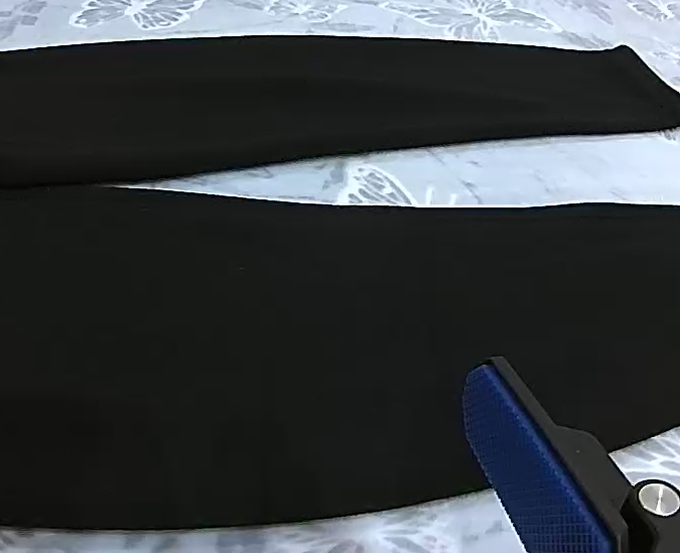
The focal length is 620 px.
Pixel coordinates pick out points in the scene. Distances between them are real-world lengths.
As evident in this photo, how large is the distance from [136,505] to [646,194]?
33.6cm

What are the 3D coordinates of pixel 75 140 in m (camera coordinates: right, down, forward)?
(-0.155, -0.079, 0.338)

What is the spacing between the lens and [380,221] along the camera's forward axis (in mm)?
319

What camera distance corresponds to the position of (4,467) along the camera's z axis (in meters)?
0.201

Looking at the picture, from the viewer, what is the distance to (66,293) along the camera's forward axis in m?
0.263

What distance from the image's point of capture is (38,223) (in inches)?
11.56

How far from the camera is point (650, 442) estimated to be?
0.241 metres

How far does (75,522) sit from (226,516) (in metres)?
0.053

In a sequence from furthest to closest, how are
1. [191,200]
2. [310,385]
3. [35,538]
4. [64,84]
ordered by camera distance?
[64,84]
[191,200]
[310,385]
[35,538]

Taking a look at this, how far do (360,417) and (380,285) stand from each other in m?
0.071

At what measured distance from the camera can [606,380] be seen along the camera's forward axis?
0.847 feet

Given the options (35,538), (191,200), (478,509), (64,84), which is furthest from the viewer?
(64,84)

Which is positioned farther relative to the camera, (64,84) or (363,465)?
(64,84)

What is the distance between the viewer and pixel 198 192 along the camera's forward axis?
322mm

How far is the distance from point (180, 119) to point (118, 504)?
0.247m

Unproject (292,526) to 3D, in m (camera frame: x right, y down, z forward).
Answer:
(-0.013, 0.088, 0.209)

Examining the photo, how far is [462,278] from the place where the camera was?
0.964 feet

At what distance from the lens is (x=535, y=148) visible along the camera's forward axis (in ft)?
1.284

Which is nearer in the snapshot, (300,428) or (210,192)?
(300,428)

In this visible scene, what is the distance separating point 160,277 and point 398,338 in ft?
0.361

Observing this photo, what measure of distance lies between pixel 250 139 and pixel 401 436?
7.98 inches

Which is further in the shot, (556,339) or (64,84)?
(64,84)

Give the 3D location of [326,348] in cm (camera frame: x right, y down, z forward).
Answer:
(-0.5, 3.0, 25.9)
